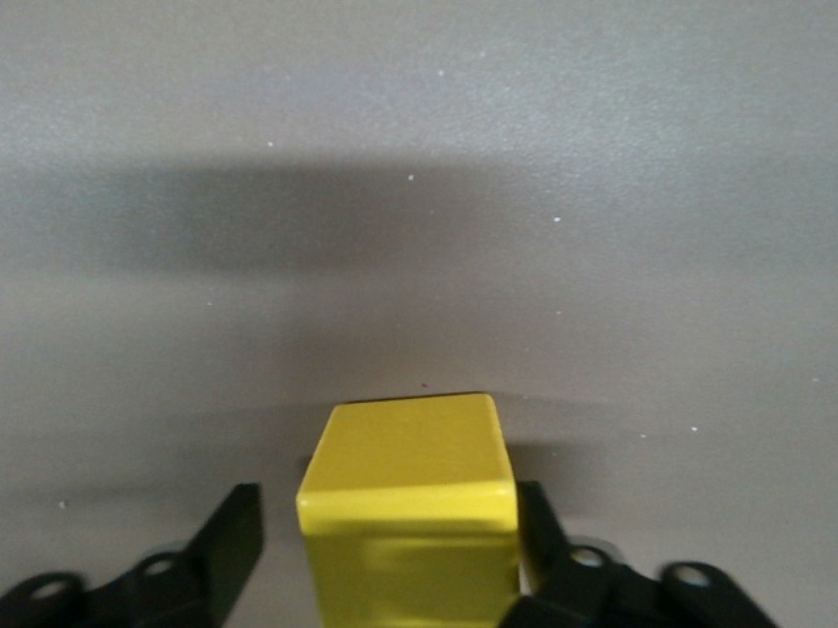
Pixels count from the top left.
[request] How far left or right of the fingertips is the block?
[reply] 0.7cm right
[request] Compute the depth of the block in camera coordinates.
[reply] 11.5cm
